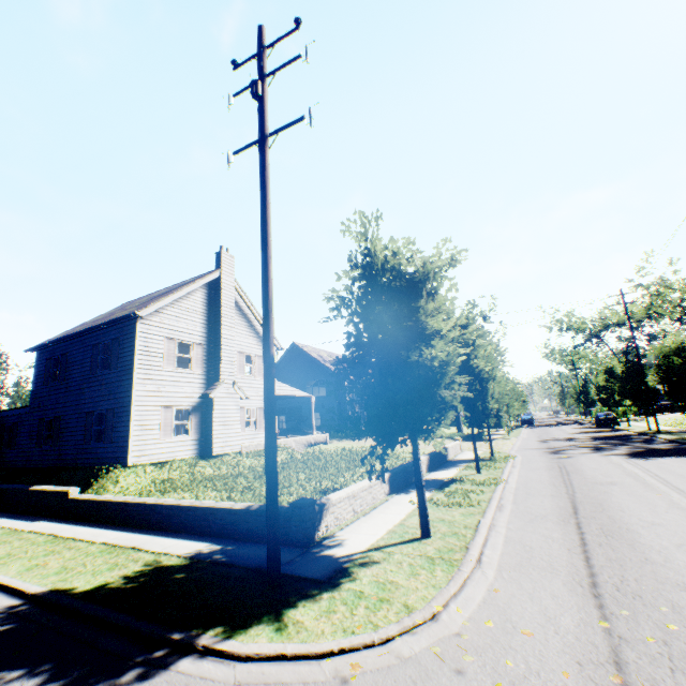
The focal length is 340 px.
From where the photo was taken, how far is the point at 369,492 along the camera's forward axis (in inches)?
418

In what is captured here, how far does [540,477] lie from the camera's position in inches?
532

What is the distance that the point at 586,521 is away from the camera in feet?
26.3

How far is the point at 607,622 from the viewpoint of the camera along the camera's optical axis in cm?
426

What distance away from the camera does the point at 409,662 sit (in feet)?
12.4

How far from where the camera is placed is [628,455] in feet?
57.3

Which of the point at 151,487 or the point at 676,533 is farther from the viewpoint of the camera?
the point at 151,487

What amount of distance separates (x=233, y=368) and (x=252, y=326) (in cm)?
405

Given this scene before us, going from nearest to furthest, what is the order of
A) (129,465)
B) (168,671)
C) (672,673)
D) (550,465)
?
(672,673) < (168,671) < (129,465) < (550,465)

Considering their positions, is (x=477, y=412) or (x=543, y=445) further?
(x=543, y=445)

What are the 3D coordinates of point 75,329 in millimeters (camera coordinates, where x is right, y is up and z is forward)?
(-16239, 814, 20828)

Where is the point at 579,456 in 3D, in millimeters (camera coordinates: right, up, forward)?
(12662, -6058, 18375)

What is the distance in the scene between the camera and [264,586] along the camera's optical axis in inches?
224

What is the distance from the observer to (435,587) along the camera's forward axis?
5.23 meters

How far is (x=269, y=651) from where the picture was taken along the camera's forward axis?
4039 mm

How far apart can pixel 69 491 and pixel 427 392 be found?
13.4 meters

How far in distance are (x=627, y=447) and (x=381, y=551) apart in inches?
832

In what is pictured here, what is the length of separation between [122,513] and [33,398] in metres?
15.1

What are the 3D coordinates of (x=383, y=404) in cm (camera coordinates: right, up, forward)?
(87, -133, 738)

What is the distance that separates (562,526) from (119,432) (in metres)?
17.2

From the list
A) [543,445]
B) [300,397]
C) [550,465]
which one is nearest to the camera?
[550,465]

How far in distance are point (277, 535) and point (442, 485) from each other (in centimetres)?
886

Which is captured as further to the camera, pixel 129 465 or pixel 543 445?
pixel 543 445
